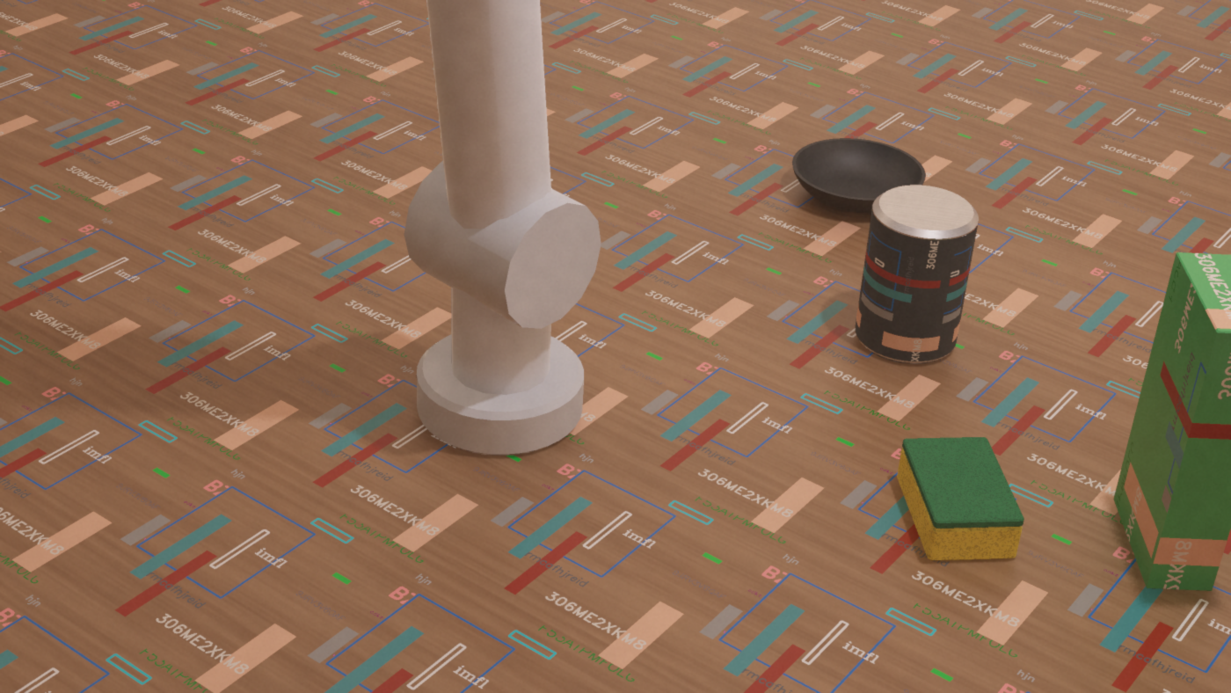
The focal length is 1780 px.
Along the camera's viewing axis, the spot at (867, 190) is 149.2 cm out.
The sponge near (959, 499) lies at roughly 109.7 cm from the camera.
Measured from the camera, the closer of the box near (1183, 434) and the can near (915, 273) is the box.
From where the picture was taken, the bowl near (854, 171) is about 151.5 cm away.
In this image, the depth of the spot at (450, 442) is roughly 116.5 cm.
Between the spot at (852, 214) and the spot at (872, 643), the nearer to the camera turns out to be the spot at (872, 643).
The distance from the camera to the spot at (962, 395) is 125.0 cm.
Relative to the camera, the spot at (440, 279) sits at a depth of 114.7 cm.
